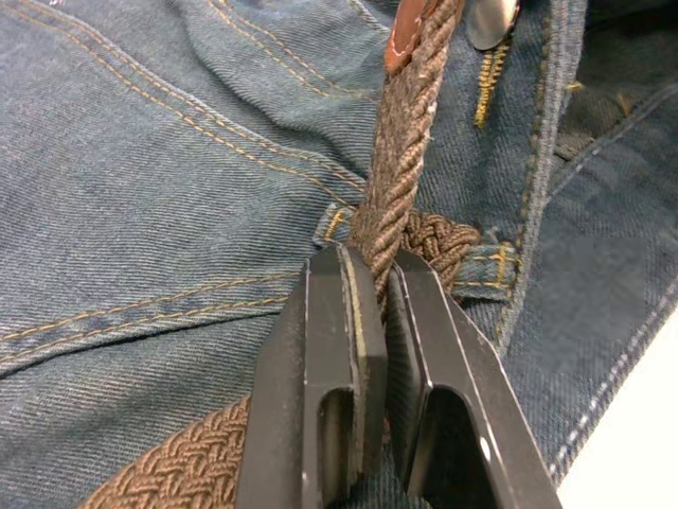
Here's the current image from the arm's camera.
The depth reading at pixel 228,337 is 4.0 inches.
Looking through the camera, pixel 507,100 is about 4.1 inches away.
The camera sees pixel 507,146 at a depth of 4.1 inches.
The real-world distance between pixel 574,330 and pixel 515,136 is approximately 2.0 inches.
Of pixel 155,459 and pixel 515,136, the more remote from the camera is pixel 515,136.
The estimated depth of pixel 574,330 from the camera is 4.2 inches.
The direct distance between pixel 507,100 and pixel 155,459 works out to 4.3 inches.
